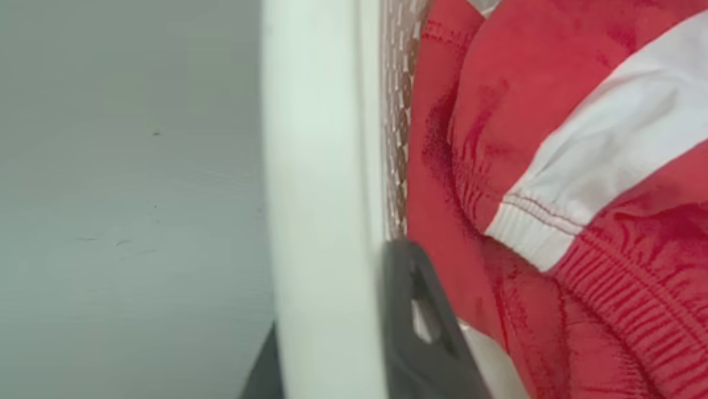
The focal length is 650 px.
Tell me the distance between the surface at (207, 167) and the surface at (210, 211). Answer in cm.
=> 2.7
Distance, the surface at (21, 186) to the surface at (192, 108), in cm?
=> 10.8
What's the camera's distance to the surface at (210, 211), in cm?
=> 38.0
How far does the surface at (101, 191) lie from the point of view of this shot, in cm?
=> 37.8
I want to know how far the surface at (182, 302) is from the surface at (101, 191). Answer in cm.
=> 8.2
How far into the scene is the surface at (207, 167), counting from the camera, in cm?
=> 38.6
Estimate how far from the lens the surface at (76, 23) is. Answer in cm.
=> 38.8
